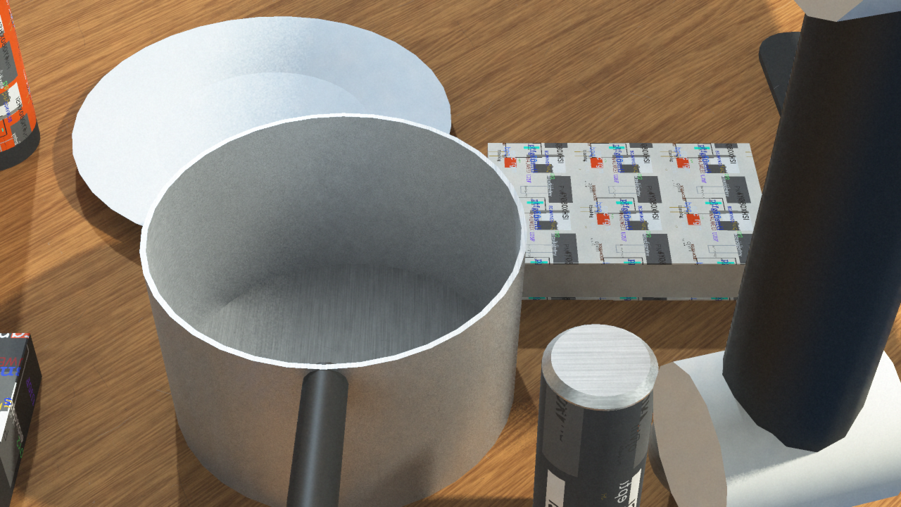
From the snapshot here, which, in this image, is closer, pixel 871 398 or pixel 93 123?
pixel 871 398

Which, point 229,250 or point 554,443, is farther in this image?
point 229,250

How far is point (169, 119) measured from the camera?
39.33 inches

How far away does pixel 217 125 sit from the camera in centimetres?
99.3

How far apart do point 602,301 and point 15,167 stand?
0.406 metres

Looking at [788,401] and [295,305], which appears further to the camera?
[295,305]

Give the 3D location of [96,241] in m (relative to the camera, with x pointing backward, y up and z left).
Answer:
(-0.910, 0.007, 0.225)

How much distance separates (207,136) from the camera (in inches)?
38.74

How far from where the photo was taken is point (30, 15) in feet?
3.620

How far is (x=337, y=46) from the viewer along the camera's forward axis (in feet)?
3.446

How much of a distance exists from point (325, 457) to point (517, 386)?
0.220 m

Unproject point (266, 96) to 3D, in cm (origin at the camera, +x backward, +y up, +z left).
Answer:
(-101.9, 11.1, 13.1)

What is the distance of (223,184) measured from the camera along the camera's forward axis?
81.2 cm

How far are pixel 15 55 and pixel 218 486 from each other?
342 millimetres

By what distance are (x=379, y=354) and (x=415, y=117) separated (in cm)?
21.8

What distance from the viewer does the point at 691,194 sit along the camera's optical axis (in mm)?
898

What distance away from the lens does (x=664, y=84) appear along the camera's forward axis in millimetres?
1037
